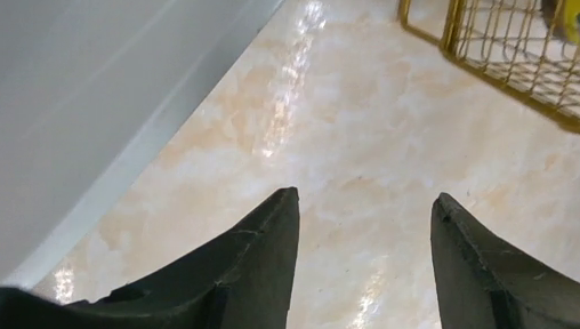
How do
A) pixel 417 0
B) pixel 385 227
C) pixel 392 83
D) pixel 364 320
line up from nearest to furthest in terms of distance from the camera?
1. pixel 417 0
2. pixel 392 83
3. pixel 385 227
4. pixel 364 320

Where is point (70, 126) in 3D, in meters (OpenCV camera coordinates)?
(-0.068, -0.012, 0.166)

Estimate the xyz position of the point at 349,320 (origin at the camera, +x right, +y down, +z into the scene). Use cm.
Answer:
(4.2, 10.6, 33.9)

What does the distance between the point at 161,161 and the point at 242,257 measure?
15.0cm

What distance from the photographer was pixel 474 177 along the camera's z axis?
0.312 metres

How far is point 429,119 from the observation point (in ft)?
0.902

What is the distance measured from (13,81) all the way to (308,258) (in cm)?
17.5

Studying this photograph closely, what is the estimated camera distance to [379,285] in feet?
1.087

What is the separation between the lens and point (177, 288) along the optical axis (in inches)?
3.23

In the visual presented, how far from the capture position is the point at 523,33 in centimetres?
26.8

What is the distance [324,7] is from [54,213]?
0.458 feet

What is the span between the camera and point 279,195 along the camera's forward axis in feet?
0.466

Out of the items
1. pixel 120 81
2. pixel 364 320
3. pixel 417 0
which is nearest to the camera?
pixel 120 81

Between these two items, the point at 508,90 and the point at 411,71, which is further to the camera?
the point at 411,71

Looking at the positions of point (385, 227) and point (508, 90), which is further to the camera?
point (385, 227)

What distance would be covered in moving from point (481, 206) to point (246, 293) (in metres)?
0.278

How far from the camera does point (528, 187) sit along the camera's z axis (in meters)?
0.336

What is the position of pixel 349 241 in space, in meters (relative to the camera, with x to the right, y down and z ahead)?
(0.037, 0.047, 0.302)

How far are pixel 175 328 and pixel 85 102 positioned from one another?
13.1 centimetres

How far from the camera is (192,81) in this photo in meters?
0.135

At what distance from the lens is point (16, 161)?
6.86 inches

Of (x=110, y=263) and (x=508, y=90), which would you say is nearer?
(x=508, y=90)

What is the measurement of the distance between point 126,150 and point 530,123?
0.261 meters
